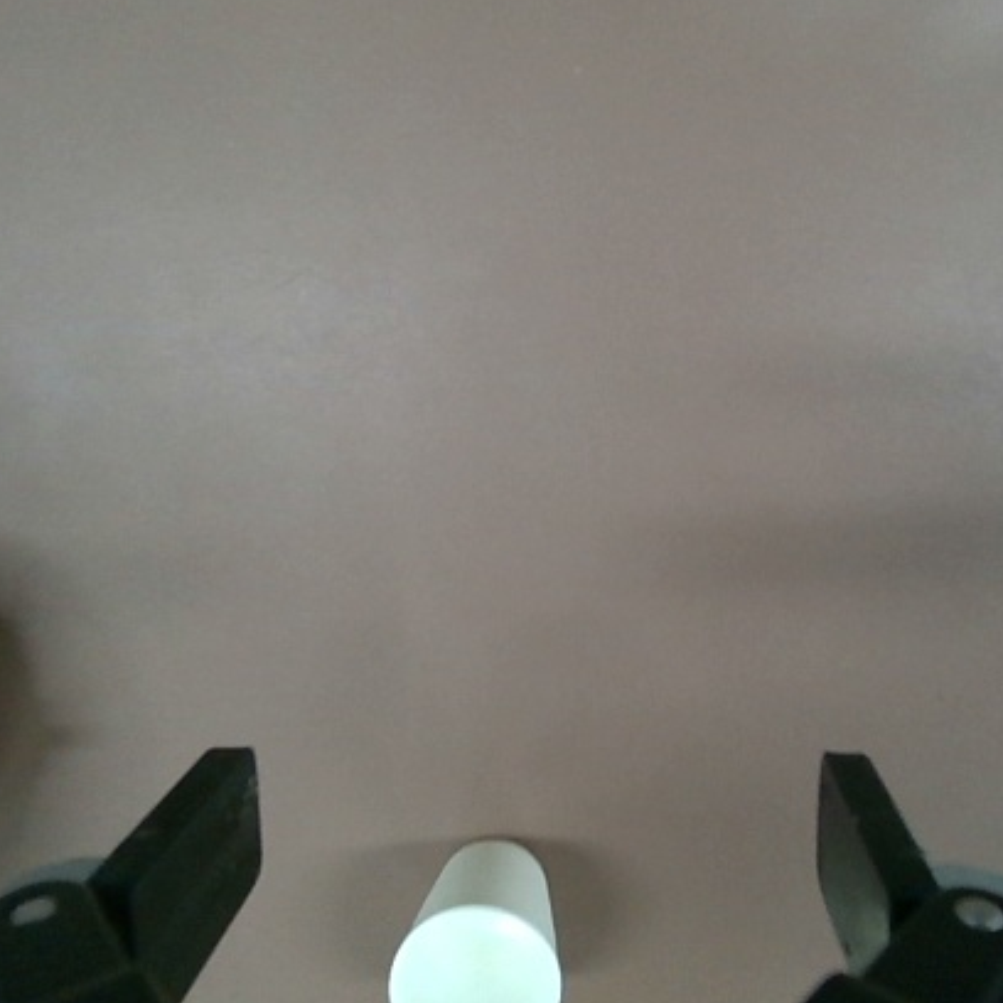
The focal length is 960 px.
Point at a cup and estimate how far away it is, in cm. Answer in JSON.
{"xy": [478, 955], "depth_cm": 42.0}
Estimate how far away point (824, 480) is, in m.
0.49
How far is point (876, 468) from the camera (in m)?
0.49
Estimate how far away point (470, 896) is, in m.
0.43
